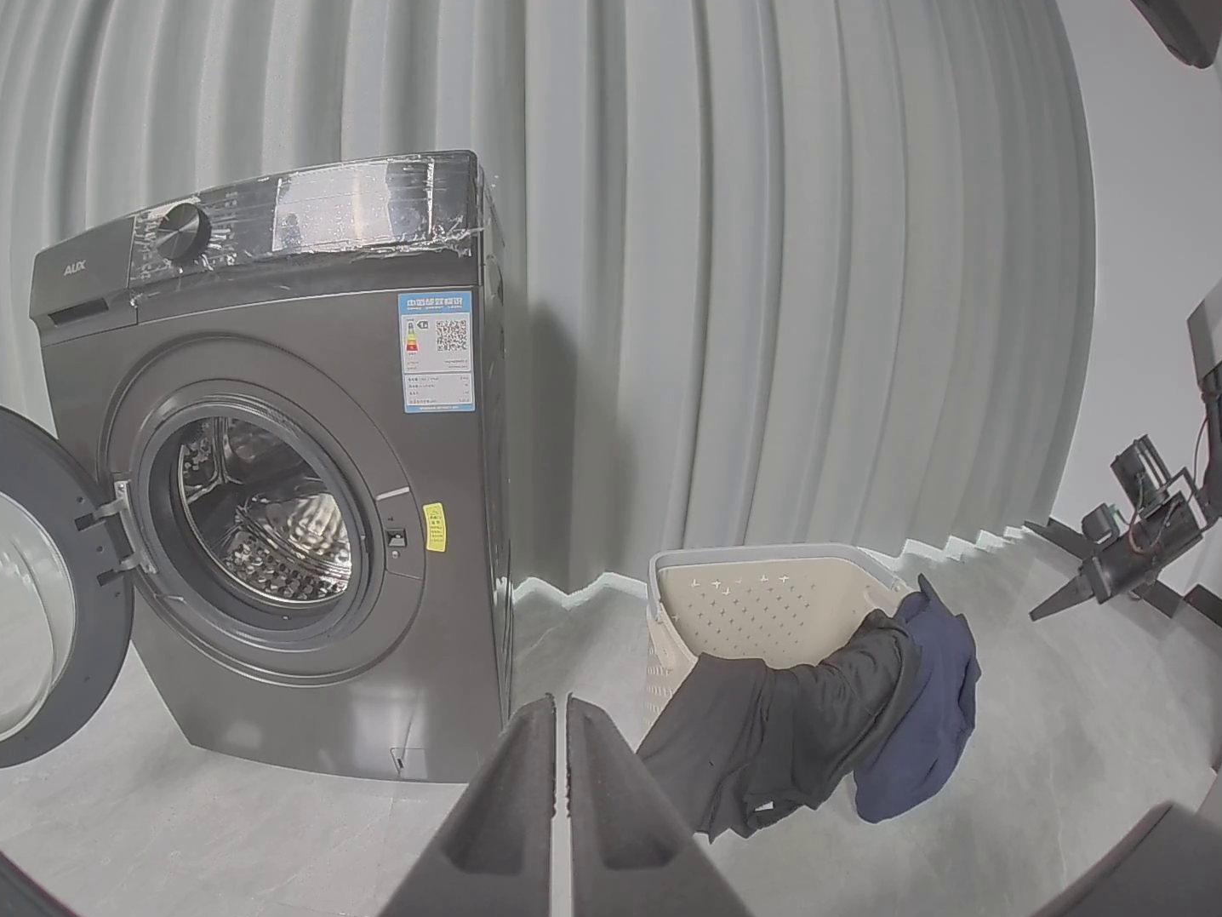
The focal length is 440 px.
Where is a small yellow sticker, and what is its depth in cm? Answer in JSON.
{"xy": [435, 508], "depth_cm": 44.4}
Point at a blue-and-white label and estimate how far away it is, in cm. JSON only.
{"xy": [435, 322], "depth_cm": 38.2}
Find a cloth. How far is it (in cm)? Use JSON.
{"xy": [752, 744], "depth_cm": 40.9}
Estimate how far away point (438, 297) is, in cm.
37.4
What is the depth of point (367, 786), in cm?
59.8
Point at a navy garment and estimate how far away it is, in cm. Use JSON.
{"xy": [917, 758], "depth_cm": 41.4}
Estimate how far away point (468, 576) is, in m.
0.473
